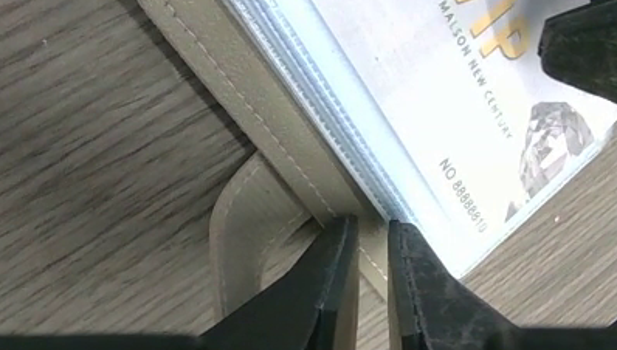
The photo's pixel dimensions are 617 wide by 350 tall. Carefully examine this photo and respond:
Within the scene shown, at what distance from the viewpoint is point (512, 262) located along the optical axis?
0.184 meters

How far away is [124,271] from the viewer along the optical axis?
13.7cm

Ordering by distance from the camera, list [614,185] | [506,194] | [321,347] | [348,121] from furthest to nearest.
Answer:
1. [614,185]
2. [506,194]
3. [348,121]
4. [321,347]

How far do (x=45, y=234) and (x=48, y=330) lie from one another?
0.021m

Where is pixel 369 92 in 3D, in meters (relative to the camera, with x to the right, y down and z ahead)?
(0.012, -0.016, 0.130)

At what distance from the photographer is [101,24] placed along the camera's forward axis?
11.7cm

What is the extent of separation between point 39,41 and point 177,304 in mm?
60

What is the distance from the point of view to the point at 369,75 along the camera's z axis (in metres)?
0.129

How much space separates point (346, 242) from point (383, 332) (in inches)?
2.01

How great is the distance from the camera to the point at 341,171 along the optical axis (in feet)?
0.458

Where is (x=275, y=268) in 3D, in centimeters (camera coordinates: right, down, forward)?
(-0.7, 2.0, 15.0)

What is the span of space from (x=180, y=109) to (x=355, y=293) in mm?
55

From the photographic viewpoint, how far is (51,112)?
0.120 m

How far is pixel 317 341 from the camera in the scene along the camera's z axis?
3.31 inches

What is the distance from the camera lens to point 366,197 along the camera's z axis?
14.4cm

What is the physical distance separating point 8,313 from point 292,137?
0.202 feet

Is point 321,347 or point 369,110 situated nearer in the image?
point 321,347

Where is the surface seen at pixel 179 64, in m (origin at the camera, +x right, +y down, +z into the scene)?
(-0.023, -0.020, 0.125)

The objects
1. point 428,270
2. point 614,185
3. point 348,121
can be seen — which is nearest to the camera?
point 428,270

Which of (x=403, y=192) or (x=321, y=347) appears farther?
(x=403, y=192)

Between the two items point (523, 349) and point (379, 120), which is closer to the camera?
point (523, 349)

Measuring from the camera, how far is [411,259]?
11.6cm
